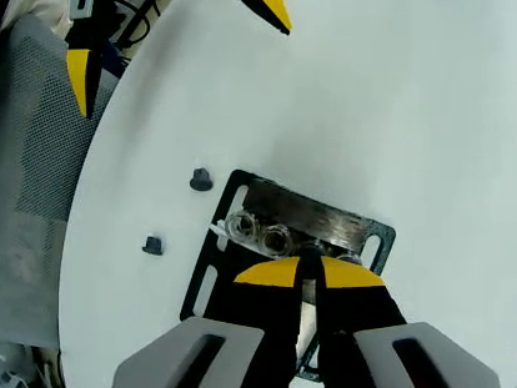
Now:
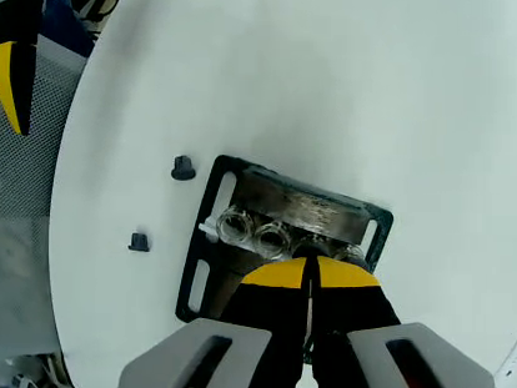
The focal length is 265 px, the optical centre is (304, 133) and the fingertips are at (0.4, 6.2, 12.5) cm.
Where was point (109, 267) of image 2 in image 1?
[120, 269]
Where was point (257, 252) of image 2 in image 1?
[262, 253]
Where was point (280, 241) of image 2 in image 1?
[283, 243]
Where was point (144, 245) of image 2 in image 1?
[158, 249]
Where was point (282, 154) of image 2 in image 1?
[292, 170]
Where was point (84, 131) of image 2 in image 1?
[110, 142]
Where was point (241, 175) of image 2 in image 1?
[252, 184]
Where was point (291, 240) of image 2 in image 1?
[293, 242]
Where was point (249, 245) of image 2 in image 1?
[254, 246]
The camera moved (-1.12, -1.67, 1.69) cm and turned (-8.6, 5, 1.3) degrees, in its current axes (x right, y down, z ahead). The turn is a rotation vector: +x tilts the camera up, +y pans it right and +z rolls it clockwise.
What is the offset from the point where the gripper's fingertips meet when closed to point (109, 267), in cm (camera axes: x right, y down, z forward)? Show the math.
Same point in image 1: (120, 269)
Lens distortion: significant, but it mostly cancels in the depth
Corrected for the turn = (120, 269) rotated by (8.6, -5, -1.3) degrees = (100, 233)
Parallax in y = 233 − 267 = -34 px
Pixels from centre = 233 − 133 = 100 px
Depth = (focal length × move down − pixels from centre × move ahead) ÷ parallax = (265 × (-1.67) − 100 × 1.69) ÷ (-34) = (-442.55 − 169) ÷ (-34) = -611.55 ÷ (-34) = 18.0 cm
Right of the camera ≈ -18.9 cm
Down from the camera ≈ 13.0 cm
From the fingertips = (right, down, depth) − fingertips = (-18.9, 13.0, 18.0) − (0.4, 6.2, 12.5) = (-19.3, 6.8, 5.5) cm
Is that point where the fingertips would close? no
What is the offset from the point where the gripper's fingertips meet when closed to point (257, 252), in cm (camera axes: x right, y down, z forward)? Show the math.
Same point in image 1: (262, 253)
Lens distortion: significant, but it mostly cancels in the depth
Corrected for the turn = (262, 253) rotated by (8.6, -5, -1.3) degrees = (243, 210)
Parallax in y = 210 − 252 = -42 px
Pixels from centre = 210 − 133 = 77 px
Depth = (focal length × move down − pixels from centre × move ahead) ÷ parallax = (265 × (-1.67) − 77 × 1.69) ÷ (-42) = (-442.55 − 130.13) ÷ (-42) = -572.68 ÷ (-42) = 13.6 cm
Right of the camera ≈ -2.6 cm
Down from the camera ≈ 6.7 cm
From the fingertips = (right, down, depth) − fingertips = (-2.6, 6.7, 13.6) − (0.4, 6.2, 12.5) = (-3.0, 0.5, 1.1) cm
Is that point where the fingertips would close? maybe
